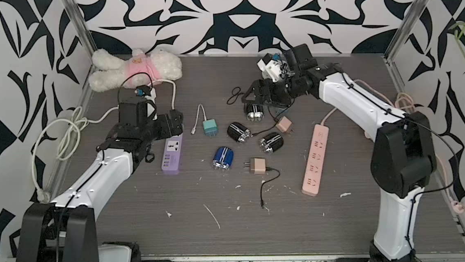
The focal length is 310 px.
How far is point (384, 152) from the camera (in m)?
0.525
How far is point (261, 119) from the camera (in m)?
1.022
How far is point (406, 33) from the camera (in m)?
1.154
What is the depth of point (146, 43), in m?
1.217
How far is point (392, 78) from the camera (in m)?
1.199
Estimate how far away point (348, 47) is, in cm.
124.9
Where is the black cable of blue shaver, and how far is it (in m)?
(268, 168), 0.921 m
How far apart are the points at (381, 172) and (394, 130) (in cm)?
8.6
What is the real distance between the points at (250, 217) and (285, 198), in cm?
11.2
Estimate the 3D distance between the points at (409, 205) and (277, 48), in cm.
78.7
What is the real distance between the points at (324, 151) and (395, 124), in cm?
42.3
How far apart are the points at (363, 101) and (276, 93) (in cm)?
25.8
